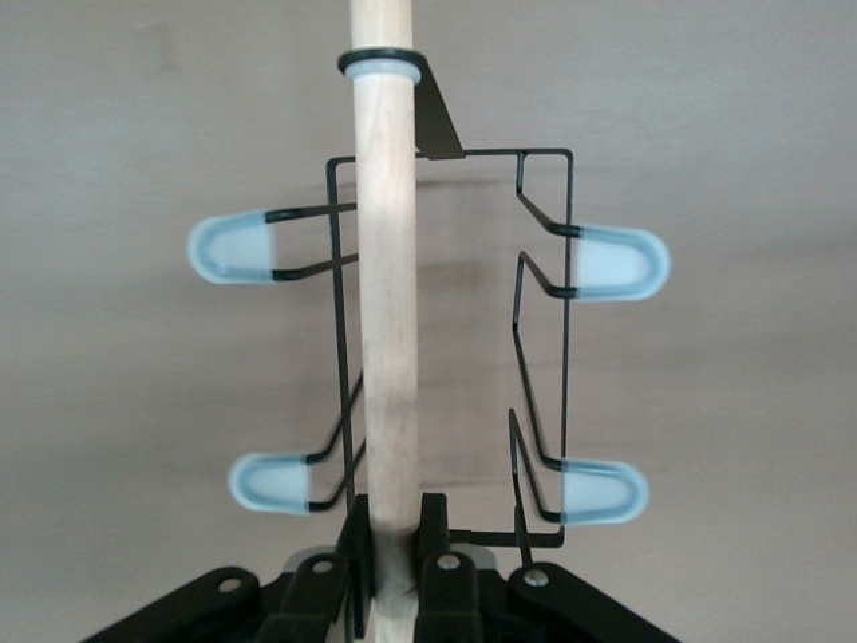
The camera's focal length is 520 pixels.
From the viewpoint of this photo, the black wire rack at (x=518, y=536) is forty centimetres away.
